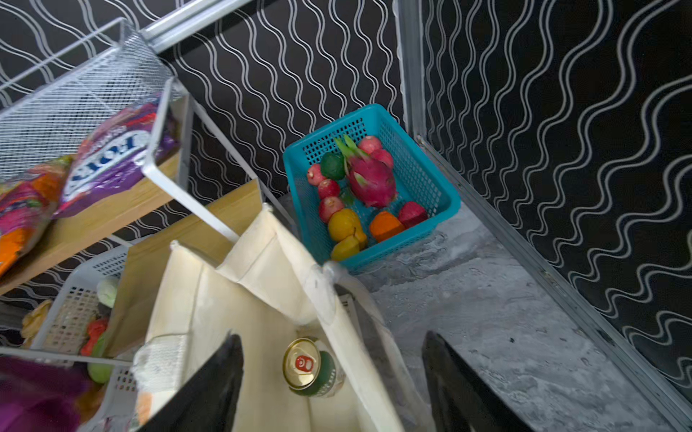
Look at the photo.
Split the photo with one vertical cut so the purple snack packet at <109, 159> and the can at <313, 374> land in different parts: is the can at <313, 374> in the right or left part? Right.
Sorting the purple snack packet at <109, 159> and the can at <313, 374> by pixel row counted from the top, smallest first, which ends up first in the list: the purple snack packet at <109, 159> or the can at <313, 374>? The purple snack packet.
In the camera view, does sliding the purple snack packet at <109, 159> toward the can at <313, 374> mean moving it left or right? Right.
Trimming the image from the top edge downward, which of the purple snack packet at <109, 159> or the can at <313, 374> stays visible longer? The can.
